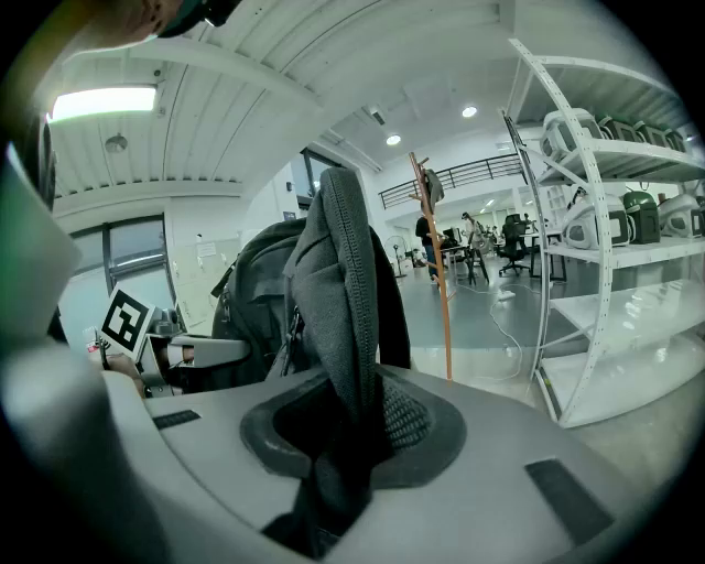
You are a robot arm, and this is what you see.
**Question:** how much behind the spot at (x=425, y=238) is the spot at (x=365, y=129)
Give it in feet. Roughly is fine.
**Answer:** 3 feet.

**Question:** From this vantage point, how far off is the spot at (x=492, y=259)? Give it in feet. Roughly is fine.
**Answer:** 12 feet.

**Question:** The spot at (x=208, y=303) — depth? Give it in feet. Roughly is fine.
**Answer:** 5 feet.

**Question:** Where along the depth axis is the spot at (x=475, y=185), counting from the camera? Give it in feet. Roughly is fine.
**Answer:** 15 feet.

